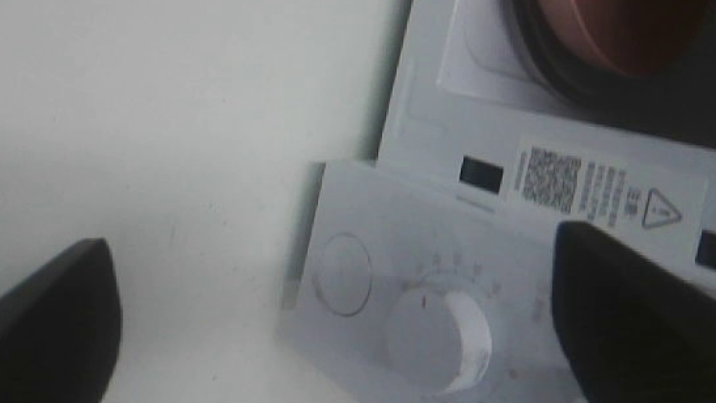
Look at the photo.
How far left or right of the fingertips is the pink plate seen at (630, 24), in centimeters? Return JSON. Count left as positive.
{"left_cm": -17.3}
How far left or right of the fingertips is the white knob seen at (437, 331), in centimeters? Return JSON. Positive means left.
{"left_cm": -4.2}
How far left or right of the fingertips is the round button seen at (344, 267), in centimeters? Return JSON. Count left as positive.
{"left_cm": -1.1}
How far forward must the end effector still travel before its fingertips come level with the white knob seen at (437, 331), in centimeters? Return JSON.
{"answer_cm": 9.2}
How far ahead along the tool axis is the round button seen at (344, 267) from the TCP, in centimeters? Return JSON.
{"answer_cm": 15.2}
What's the distance from my viewpoint to the pink plate, in centimeters? Return JSON.
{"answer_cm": 36.6}
